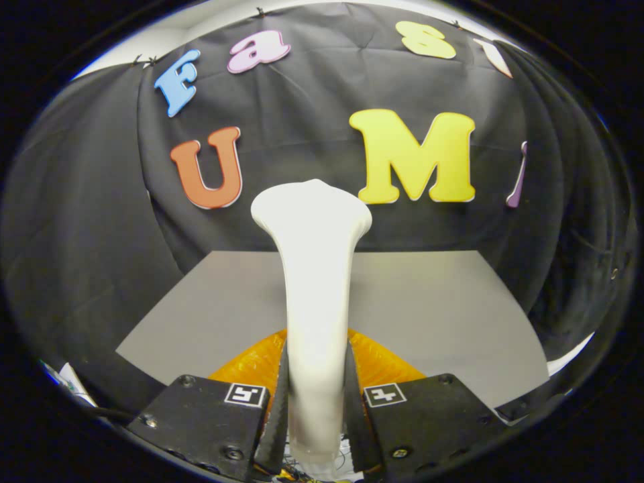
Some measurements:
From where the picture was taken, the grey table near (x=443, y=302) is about 242 mm away.
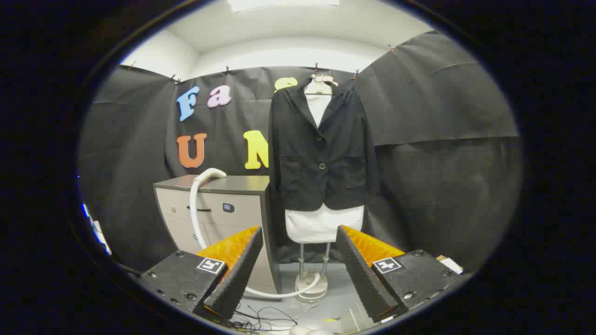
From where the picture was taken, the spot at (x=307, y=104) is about 586 mm away.
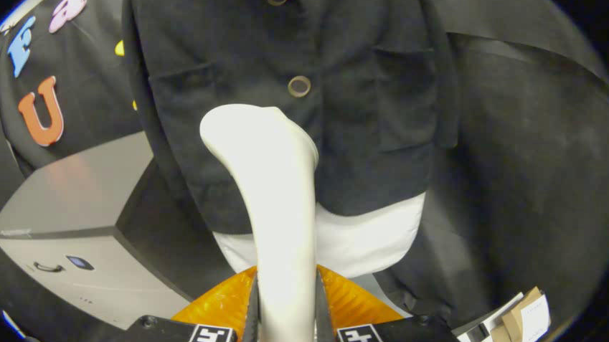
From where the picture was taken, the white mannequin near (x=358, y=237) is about 331 mm away.
